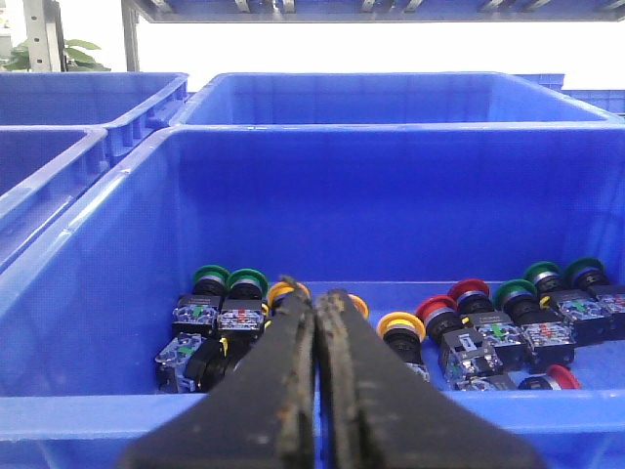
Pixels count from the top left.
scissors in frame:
0.
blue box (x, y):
<117, 411>
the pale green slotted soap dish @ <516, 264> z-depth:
Not found.
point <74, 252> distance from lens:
24 centimetres.
